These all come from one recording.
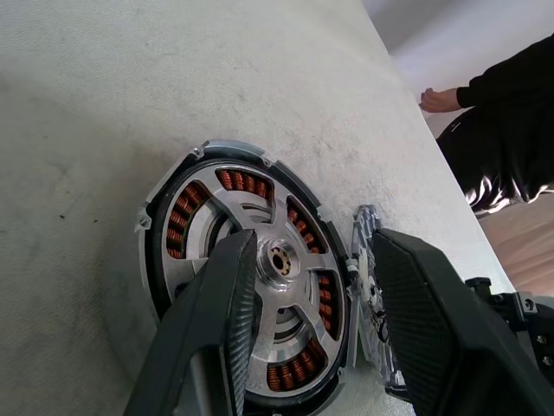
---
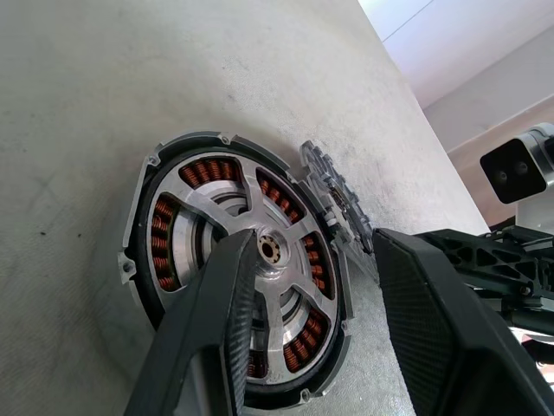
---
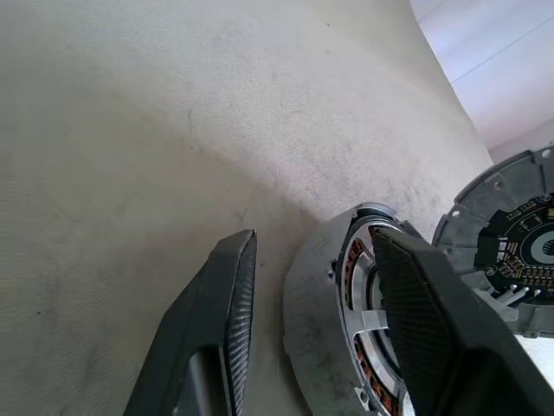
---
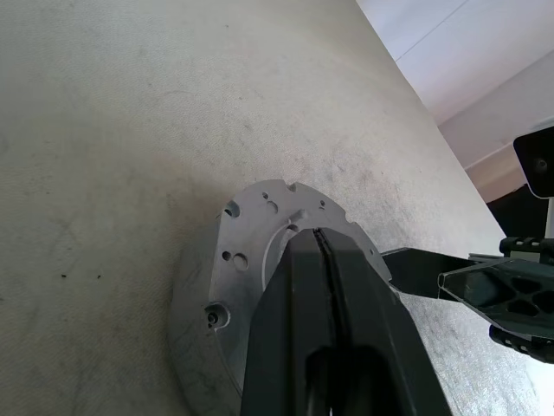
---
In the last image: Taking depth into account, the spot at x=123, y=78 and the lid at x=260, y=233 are four inches apart.
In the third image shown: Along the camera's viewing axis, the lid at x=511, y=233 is six inches out.
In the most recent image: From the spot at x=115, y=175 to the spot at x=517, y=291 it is six inches.
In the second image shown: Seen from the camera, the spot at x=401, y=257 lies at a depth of three inches.
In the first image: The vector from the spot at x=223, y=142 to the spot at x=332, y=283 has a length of three inches.
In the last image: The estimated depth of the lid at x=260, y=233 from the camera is four inches.
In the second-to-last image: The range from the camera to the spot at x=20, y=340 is three inches.
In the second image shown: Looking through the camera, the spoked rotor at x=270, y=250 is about five inches away.
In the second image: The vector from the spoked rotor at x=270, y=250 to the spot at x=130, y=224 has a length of two inches.
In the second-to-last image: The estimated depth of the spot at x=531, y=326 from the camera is six inches.
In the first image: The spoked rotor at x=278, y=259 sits five inches from the camera.
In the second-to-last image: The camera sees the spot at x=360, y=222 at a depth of five inches.
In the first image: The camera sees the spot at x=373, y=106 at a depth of fifteen inches.
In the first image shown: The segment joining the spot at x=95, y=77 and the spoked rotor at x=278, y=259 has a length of four inches.
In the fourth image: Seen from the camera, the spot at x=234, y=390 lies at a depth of three inches.
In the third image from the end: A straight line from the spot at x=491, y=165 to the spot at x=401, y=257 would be seven inches long.
